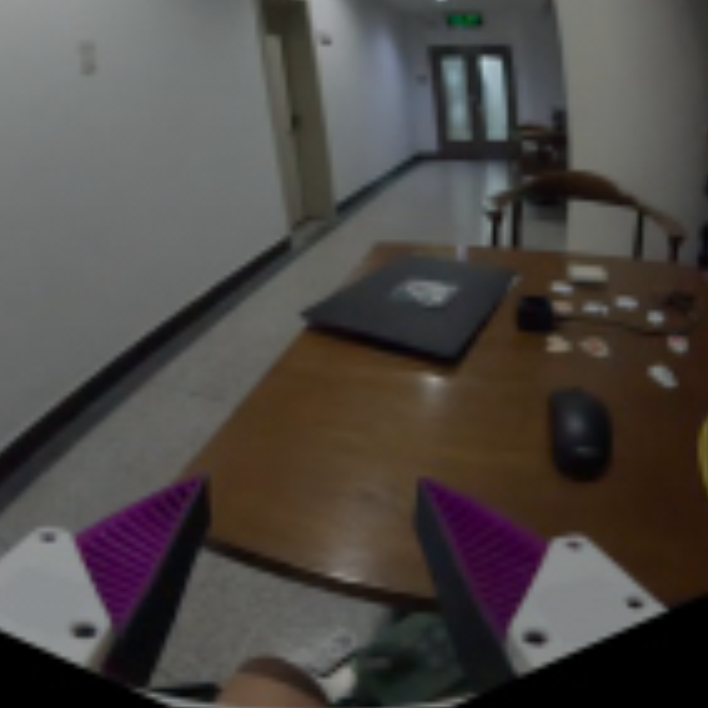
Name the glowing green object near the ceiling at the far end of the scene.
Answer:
An exit sign
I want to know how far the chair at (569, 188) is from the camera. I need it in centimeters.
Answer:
129.2 centimeters
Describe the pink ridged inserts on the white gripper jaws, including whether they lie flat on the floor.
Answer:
They're purple, and not on the floor; they're part of the gripper
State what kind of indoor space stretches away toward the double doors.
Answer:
A hallway
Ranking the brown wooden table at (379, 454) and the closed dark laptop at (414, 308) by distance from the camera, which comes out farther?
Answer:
The closed dark laptop
